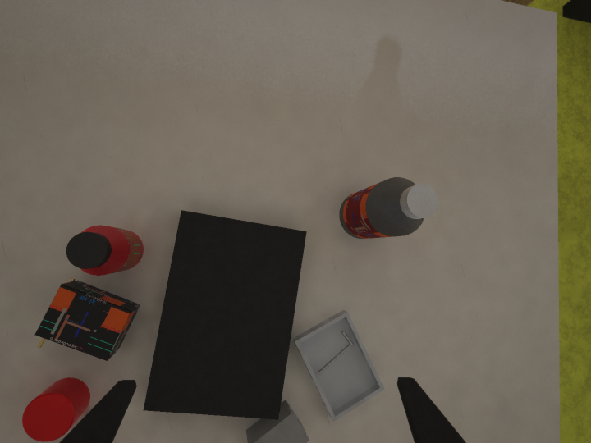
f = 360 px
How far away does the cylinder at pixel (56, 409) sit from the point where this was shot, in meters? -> 0.330
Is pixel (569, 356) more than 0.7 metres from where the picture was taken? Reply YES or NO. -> YES.
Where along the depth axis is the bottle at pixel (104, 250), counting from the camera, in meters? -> 0.292
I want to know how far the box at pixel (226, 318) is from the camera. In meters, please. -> 0.379
